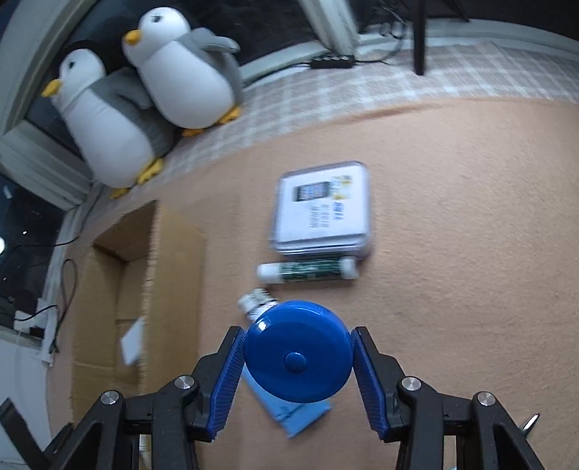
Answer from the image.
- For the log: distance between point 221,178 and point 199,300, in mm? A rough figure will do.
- 140 millimetres
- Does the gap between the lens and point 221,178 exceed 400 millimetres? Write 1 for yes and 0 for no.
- 0
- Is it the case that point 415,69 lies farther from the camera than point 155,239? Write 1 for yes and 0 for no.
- 1
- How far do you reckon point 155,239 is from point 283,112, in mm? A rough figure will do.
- 214 millimetres
